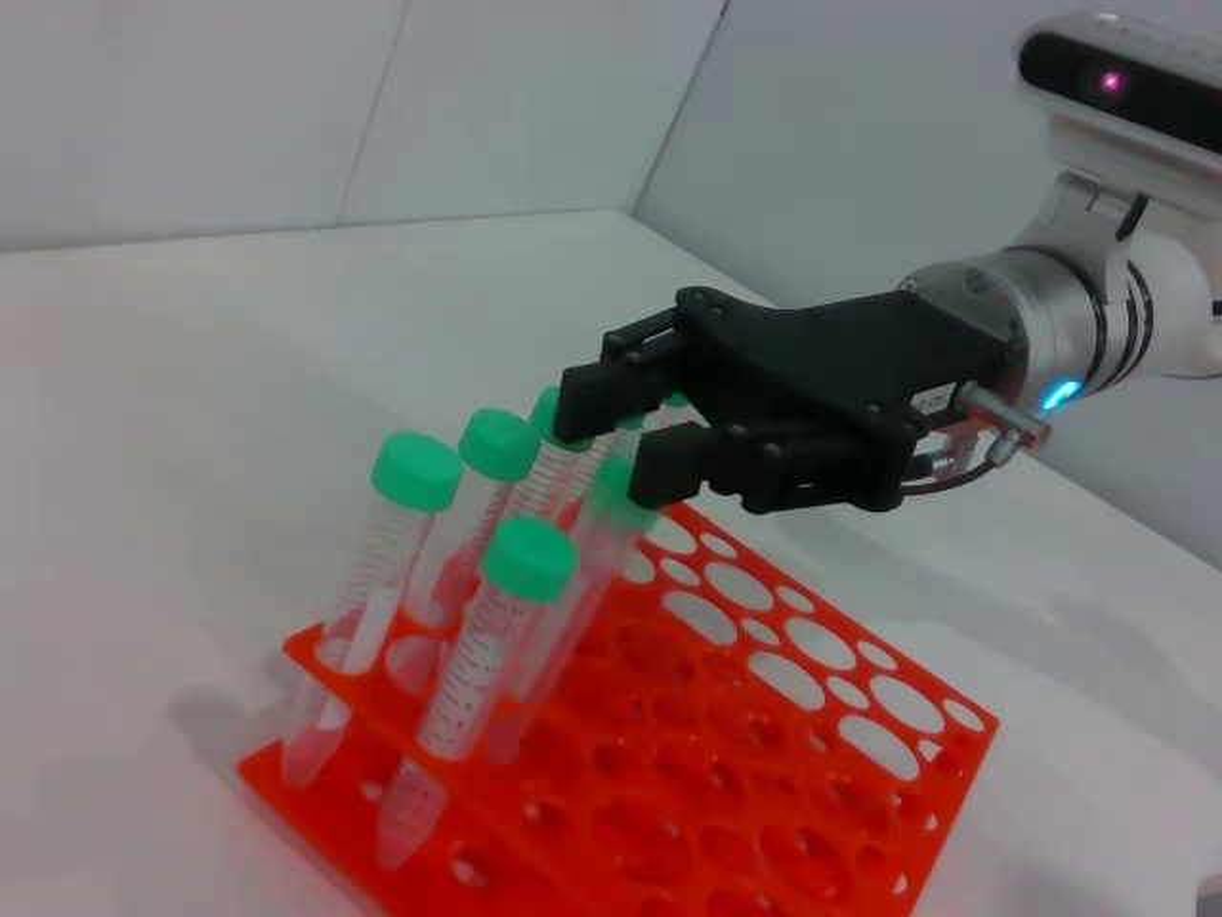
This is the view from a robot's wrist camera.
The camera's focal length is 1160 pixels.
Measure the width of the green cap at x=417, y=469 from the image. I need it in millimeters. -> 20 mm
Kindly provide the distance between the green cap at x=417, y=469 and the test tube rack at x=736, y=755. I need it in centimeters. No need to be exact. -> 14 cm
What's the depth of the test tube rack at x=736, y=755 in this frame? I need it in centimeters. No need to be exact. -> 36 cm
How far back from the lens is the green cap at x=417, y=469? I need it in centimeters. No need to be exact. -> 28 cm
